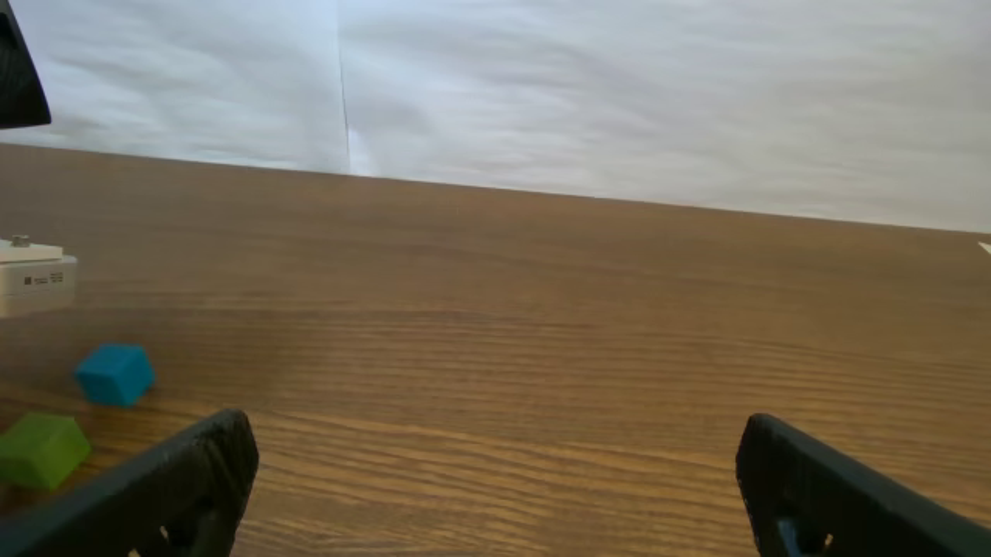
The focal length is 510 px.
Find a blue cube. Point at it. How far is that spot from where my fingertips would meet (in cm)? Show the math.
Where the fingertips would meet: pixel (494, 439), depth: about 9.9 cm
Blue cube: pixel (113, 373), depth: about 29.9 cm
Forward = object depth - fingertip depth = 29.9 - 9.9 = 20.0 cm
Right of the fingertips: about -22.6 cm
Down from the fingertips: about 2.3 cm
Total distance = sqrt(forward^2 + right^2 + down^2) = sqrt(20.0^2 + (-22.6)^2 + 2.3^2) = 30.3 cm
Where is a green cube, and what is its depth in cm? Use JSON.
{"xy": [42, 449], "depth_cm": 25.4}
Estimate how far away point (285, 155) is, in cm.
63.7
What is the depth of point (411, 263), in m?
0.473
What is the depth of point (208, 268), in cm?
44.4
